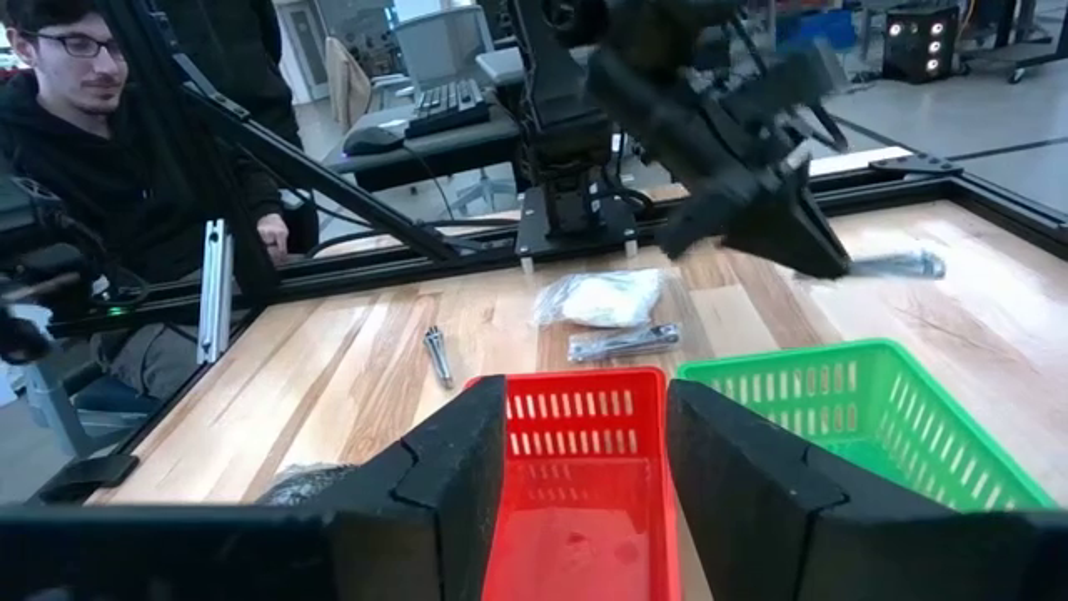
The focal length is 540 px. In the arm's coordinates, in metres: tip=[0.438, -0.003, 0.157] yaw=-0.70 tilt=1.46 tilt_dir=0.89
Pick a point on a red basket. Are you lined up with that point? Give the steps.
Red basket: pixel (584, 535)
Spot straight below the gripper: below the picture
Offset right in the picture ≈ -0.016 m
Offset up in the picture ≈ 0.106 m
Picture right, in the arm's axes = (cos(yaw), sin(yaw)) = (cos(-0.70), sin(-0.70)) = (0.765, -0.644)
Picture up, in the arm's axes = (-sin(yaw), cos(yaw)) = (0.644, 0.765)
Move = offset right × picture right + offset up × picture up = -0.016 × (0.765, -0.644) + 0.106 × (0.644, 0.765) = (0.056, 0.091) m
New position = tip + move = (0.438, -0.003) + (0.056, 0.091) = (0.494, 0.088) m
Length of the move = √(0.056² + 0.091²) = 0.107 m
Lined up (within 0.02 m)? 0.107 ≥ 0.02, so no
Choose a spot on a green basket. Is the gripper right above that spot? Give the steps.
Green basket: pixel (846, 393)
Spot straight below the gripper: below the picture
Offset right in the picture ≈ 0.134 m
Offset up in the picture ≈ 0.144 m
Picture right, in the arm's axes = (cos(yaw), sin(yaw)) = (cos(-0.70), sin(-0.70)) = (0.765, -0.644)
Picture up, in the arm's axes = (-sin(yaw), cos(yaw)) = (0.644, 0.765)
Move = offset right × picture right + offset up × picture up = 0.134 × (0.765, -0.644) + 0.144 × (0.644, 0.765) = (0.195, 0.024) m
New position = tip + move = (0.438, -0.003) + (0.195, 0.024) = (0.633, 0.021) m
Length of the move = √(0.195² + 0.024²) = 0.196 m
Lined up (within 0.02 m)? 0.196 ≥ 0.02, so no
